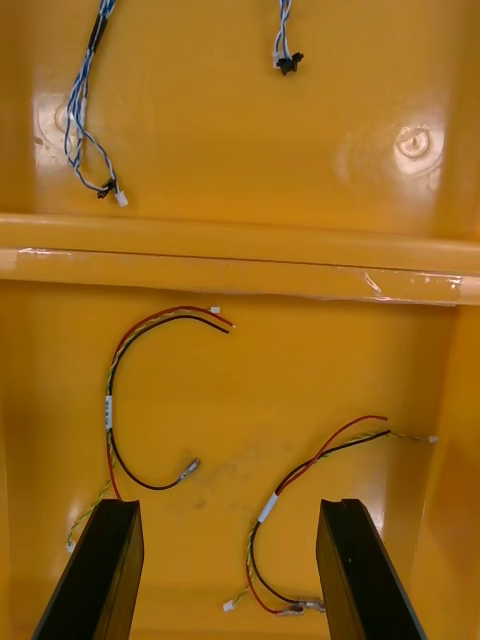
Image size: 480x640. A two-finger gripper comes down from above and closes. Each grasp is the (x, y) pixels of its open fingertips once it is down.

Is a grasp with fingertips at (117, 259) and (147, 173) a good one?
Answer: No

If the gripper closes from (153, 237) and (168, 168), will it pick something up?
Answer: No

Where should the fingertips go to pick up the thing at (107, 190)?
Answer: [[98, 223], [113, 153]]

